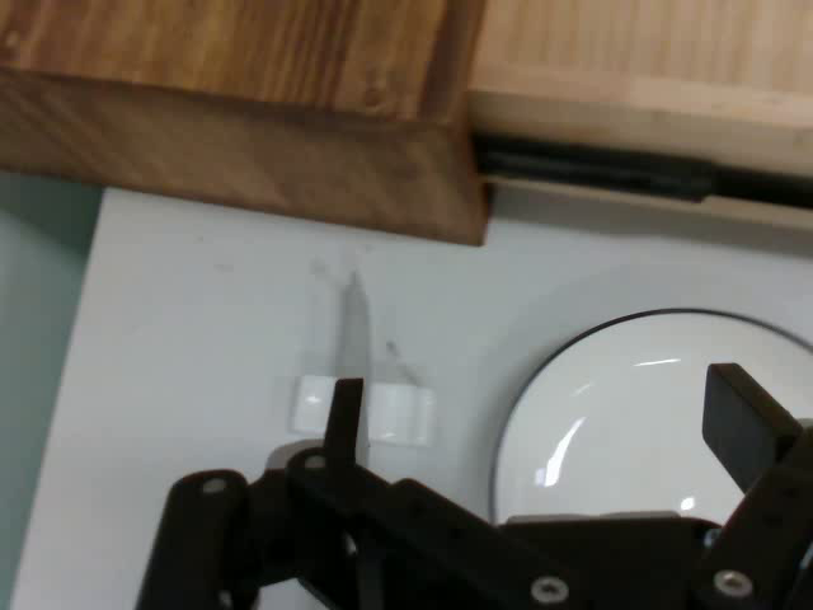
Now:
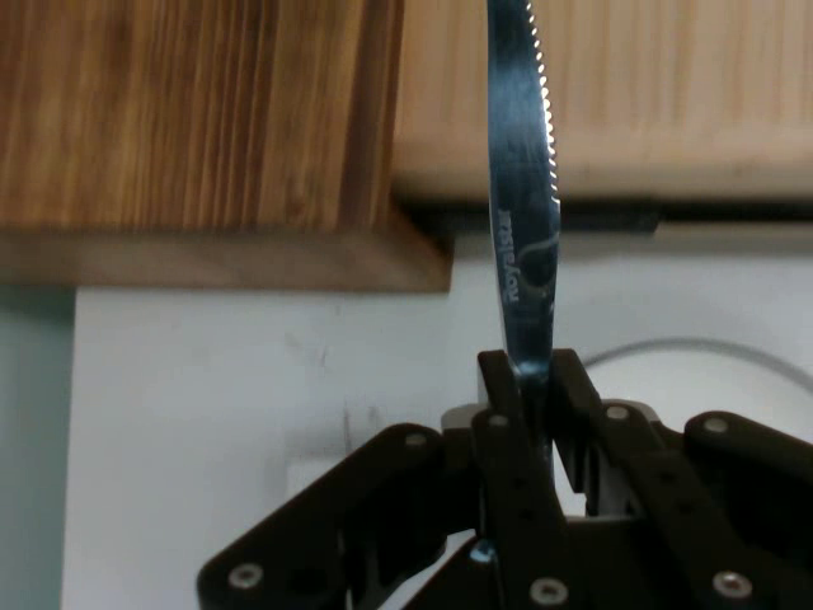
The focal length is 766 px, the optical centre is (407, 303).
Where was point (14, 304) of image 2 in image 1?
[31, 208]
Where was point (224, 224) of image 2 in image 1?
[299, 105]
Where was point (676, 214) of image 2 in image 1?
[725, 187]
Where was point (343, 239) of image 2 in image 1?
[413, 141]
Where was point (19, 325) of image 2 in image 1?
[31, 231]
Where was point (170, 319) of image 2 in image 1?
[197, 234]
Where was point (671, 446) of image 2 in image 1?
on the gripper
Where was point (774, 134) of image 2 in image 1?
out of view
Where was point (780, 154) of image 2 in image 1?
out of view
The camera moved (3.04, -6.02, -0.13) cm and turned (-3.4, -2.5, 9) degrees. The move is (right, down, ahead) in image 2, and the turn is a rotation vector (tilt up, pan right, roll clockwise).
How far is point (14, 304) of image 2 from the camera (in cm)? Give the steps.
In image 1: (31, 208)
Lens distortion: small
With the camera's turn undone = (31, 208) rotated by (3.4, 2.5, -9) degrees = (56, 221)
Parallax in y = 221 - 304 = -83 px
Pixels from centre = 221 - 303 = -82 px
Depth = (focal length · move down - pixels from centre · move ahead) / parallax = (766 · (-6.02) - (-82) · (-0.13)) / (-83) = (-4611.32 - 10.66) / (-83) = -4621.98 / (-83) = 55.7 cm
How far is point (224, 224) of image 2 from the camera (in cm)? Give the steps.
In image 1: (299, 105)
Lens distortion: small
With the camera's turn undone = (299, 105) rotated by (3.4, 2.5, -9) degrees = (298, 74)
Parallax in y = 74 - 224 = -150 px
Pixels from centre = 74 - 303 = -229 px
Depth = (focal length · move down - pixels from centre · move ahead) / parallax = (766 · (-6.02) - (-229) · (-0.13)) / (-150) = (-4611.32 - 29.77) / (-150) = -4641.09 / (-150) = 30.9 cm
